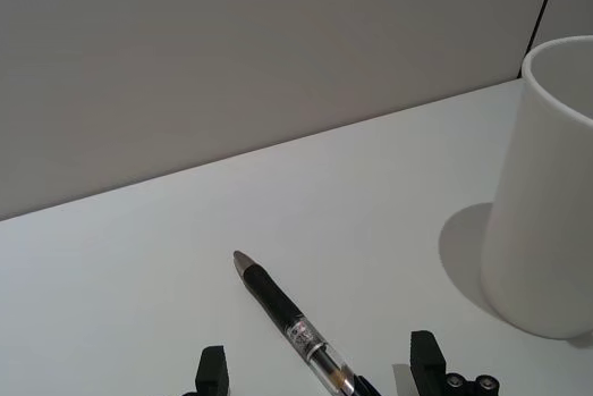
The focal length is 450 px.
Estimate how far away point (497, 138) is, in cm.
32.6
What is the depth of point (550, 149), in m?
0.148
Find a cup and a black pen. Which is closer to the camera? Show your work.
Cup: at (577, 191), depth ≈ 14.8 cm
Black pen: at (297, 333), depth ≈ 19.4 cm
Compare the depths: 14.8 < 19.4
Answer: cup
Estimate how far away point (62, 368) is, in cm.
18.7
